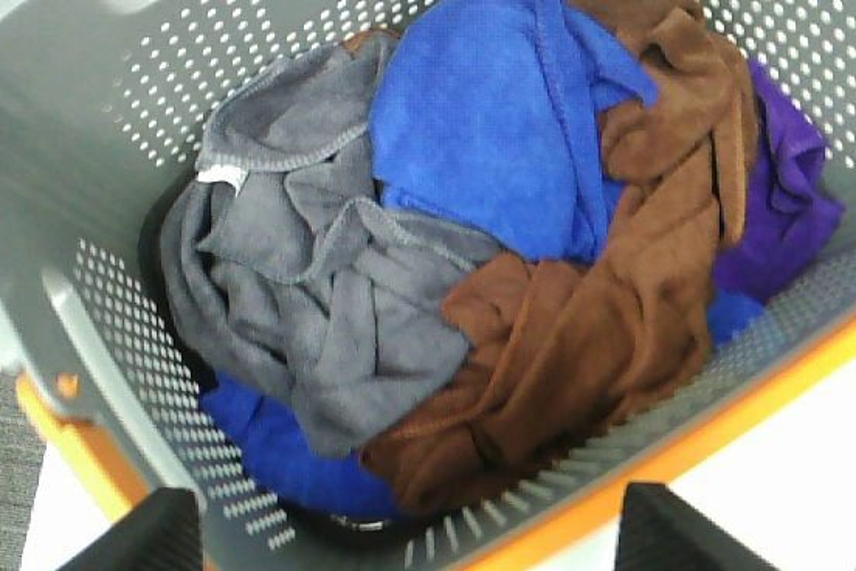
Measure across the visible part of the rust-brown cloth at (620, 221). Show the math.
Real span: about 25.4 cm
Edge pixels: (490, 496), (710, 32)
Span in the image = sqrt((710 - 490)^2 + (496 - 32)^2) = 514 px
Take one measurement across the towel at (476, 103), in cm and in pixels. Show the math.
Real span: about 11.6 cm
Edge pixels: (386, 70), (597, 149)
Span in the image = sqrt((597 - 386)^2 + (149 - 70)^2) = 225 px
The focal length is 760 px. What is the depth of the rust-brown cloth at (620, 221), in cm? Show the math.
Distance = focal length * real span / span in the image = 760 * 25.4 / 514 = 37.6 cm
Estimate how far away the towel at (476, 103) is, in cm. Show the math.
Distance = focal length * real span / span in the image = 760 * 11.6 / 225 = 39.2 cm
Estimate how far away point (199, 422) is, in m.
0.363
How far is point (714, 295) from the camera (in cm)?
38.4
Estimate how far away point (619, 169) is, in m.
0.391
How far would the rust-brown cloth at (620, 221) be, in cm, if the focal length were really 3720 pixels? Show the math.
Distance = focal length * real span / span in the image = 3720 * 25.4 / 514 = 183.8 cm
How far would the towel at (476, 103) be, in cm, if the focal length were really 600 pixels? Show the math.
Distance = focal length * real span / span in the image = 600 * 11.6 / 225 = 30.9 cm
